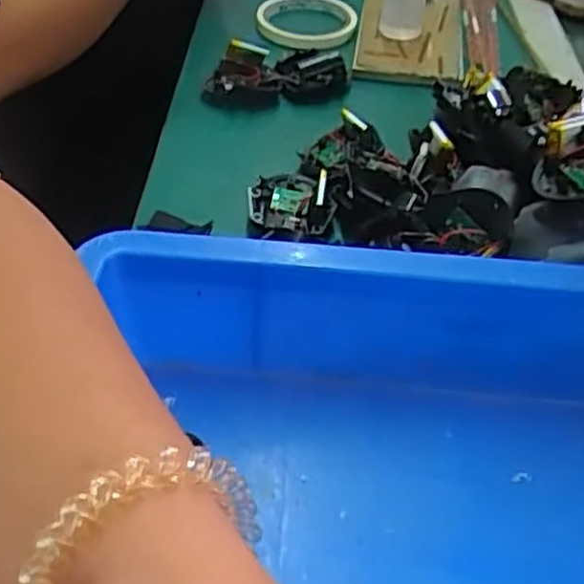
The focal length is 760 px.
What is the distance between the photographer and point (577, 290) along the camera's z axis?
0.35 m

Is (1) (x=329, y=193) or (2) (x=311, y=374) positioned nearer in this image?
(2) (x=311, y=374)

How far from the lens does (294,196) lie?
1.634 feet

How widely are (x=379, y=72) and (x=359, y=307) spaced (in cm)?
34.1

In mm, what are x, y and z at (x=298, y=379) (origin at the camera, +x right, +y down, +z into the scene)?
(3, 44, 388)

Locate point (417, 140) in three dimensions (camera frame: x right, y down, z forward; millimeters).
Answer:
(84, -101, 514)

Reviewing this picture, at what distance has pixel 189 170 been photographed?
553 millimetres

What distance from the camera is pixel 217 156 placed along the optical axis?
0.55 m

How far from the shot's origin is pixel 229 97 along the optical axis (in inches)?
23.38

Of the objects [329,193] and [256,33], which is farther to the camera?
[256,33]

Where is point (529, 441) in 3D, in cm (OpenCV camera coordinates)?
(11.2, 7.1, 37.5)

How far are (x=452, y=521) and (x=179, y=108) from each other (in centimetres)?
37.8

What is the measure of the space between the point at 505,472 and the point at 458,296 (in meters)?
0.09

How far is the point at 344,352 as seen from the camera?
1.239ft

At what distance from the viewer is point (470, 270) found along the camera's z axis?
0.35 metres

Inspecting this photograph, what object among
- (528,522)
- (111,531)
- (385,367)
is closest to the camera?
(111,531)

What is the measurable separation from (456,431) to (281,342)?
3.74 inches

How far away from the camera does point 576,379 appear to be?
0.38 m

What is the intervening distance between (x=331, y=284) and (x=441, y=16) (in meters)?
0.46

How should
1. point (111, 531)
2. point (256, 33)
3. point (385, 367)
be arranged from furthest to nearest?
point (256, 33), point (385, 367), point (111, 531)

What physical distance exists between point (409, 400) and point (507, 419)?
0.05m

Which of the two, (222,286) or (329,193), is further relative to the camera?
(329,193)

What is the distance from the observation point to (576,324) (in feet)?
1.19
